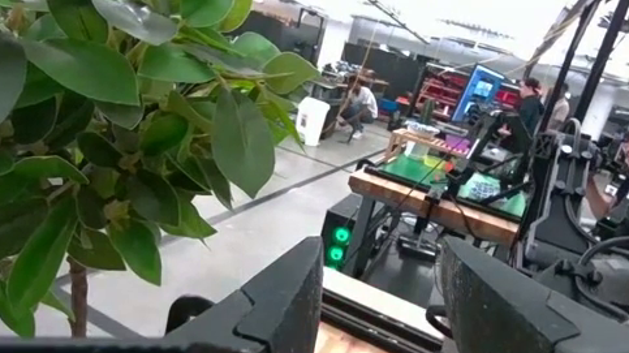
point (255, 223) depth from viewpoint: 10.7 ft.
point (429, 154) depth from viewpoint: 6.9 ft.
point (353, 283) depth from viewpoint: 2.8 ft.
point (572, 241) depth from viewpoint: 1.4 ft.
